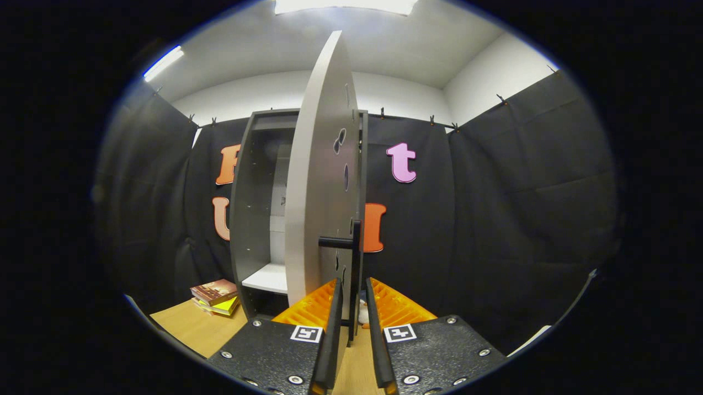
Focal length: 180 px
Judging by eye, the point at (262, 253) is 61 cm from the camera.
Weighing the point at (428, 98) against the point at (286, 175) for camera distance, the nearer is the point at (286, 175).
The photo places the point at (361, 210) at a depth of 46 cm.
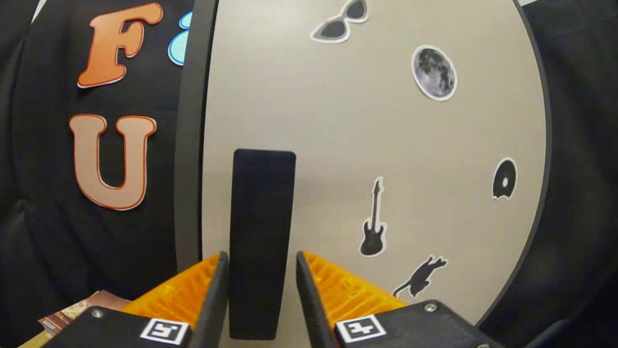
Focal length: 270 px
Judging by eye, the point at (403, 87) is 16 cm from the camera.
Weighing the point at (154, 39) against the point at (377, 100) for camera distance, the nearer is the point at (377, 100).
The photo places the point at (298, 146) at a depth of 15 cm.
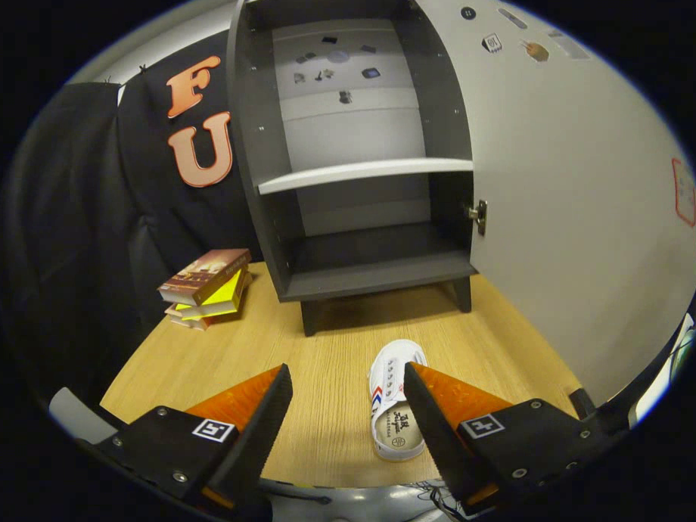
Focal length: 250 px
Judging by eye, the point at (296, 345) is 44 cm from the camera.
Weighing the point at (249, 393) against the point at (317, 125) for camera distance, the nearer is the point at (249, 393).
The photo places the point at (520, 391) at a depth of 26 cm.
